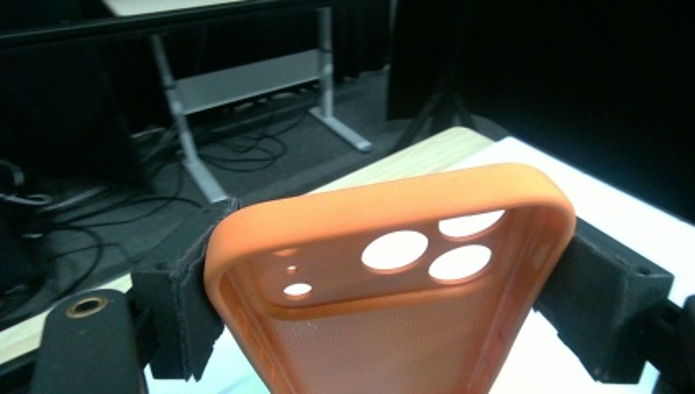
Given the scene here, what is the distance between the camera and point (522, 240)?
7.9cm

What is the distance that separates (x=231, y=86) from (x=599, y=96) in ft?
4.582

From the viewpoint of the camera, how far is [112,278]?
1.199 metres

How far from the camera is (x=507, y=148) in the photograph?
1.885 feet

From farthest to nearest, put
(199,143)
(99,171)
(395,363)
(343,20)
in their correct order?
1. (343,20)
2. (199,143)
3. (99,171)
4. (395,363)

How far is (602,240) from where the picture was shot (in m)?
0.072

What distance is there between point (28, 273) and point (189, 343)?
4.682 feet

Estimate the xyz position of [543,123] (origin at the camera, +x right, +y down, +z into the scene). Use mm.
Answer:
(629, -236, 1138)

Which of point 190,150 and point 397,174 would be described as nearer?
point 397,174

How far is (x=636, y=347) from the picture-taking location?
67mm

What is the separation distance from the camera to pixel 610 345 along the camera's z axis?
6.8 centimetres

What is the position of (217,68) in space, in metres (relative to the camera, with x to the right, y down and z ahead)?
(-0.618, -0.612, 1.681)

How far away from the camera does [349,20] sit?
88.02 inches

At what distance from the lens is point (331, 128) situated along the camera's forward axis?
1917 mm

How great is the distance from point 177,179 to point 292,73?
2.445 feet

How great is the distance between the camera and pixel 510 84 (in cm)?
126.8

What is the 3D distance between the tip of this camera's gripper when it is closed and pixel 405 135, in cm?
163.9

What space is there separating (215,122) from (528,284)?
208.1 cm

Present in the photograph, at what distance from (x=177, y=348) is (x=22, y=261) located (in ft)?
4.600

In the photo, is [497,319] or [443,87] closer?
[497,319]

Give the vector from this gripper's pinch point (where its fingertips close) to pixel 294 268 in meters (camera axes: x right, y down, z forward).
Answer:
(-0.021, 0.008, -0.035)

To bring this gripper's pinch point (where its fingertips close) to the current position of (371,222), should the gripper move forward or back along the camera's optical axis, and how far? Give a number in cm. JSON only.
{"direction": "back", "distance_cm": 5.1}

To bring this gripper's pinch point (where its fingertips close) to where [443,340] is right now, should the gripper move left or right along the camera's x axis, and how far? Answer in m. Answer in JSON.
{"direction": "right", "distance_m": 0.020}

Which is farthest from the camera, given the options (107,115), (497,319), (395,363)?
(107,115)

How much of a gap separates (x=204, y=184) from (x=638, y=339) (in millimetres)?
1601

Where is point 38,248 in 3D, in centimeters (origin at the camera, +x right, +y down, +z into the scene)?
(-105.3, 17.5, 120.2)

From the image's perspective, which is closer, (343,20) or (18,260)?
(18,260)
